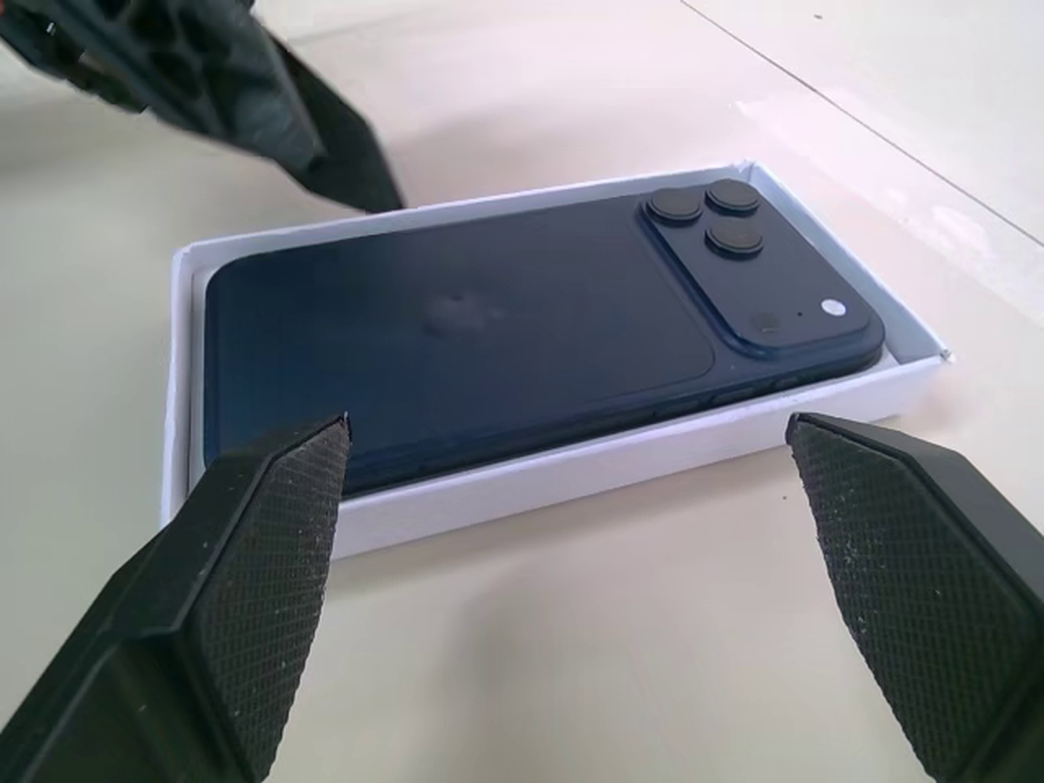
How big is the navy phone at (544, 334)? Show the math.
Actual size: about 16.5 cm
Edges: (204, 391), (848, 284)
Size in the image = sqrt((848 - 204)^2 + (391 - 284)^2) = 653 px
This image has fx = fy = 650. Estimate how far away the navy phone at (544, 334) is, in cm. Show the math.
Depth = focal length * actual size / size in the image = 650 * 16.5 / 653 = 16.4 cm
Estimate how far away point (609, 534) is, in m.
0.15
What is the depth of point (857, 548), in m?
0.08
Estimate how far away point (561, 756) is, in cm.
11.7
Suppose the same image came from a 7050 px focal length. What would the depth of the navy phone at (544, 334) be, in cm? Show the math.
Depth = focal length * actual size / size in the image = 7050 * 16.5 / 653 = 178.1 cm
